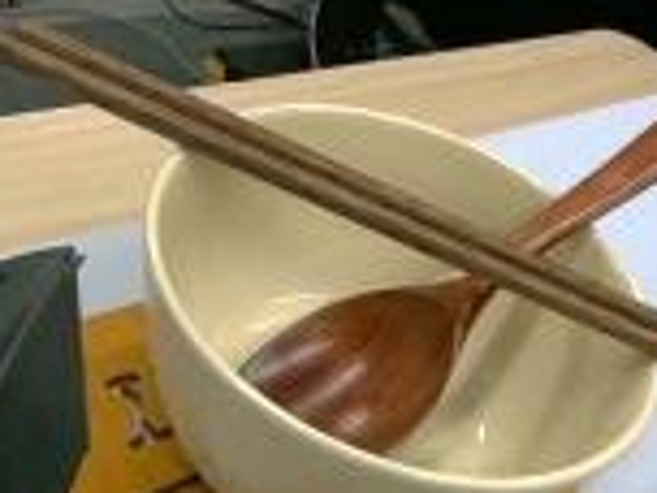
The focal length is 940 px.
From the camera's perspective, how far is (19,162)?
1.105 feet

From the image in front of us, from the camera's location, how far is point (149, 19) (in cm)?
171.8

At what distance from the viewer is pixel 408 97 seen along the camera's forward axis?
46.2 centimetres

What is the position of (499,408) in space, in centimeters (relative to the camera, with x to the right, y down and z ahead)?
(4.6, 4.4, 25.4)

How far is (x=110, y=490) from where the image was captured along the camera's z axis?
219 millimetres

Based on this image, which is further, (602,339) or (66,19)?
(66,19)

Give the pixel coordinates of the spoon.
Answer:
[477,287]

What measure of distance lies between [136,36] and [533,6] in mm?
703

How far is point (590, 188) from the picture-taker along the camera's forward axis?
245 millimetres

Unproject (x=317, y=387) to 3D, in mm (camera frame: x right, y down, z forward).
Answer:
(-3, 33, 223)

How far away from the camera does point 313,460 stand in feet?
0.555

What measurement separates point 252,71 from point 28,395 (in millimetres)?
1621

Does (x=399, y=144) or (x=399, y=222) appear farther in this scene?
(x=399, y=144)

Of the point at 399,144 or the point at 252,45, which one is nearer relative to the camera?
the point at 399,144

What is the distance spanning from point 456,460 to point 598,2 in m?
1.139

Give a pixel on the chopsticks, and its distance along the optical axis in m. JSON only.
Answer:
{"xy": [309, 162], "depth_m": 0.216}

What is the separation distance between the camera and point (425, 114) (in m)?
0.455

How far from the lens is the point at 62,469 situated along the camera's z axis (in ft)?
0.309

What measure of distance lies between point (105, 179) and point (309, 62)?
4.640 ft
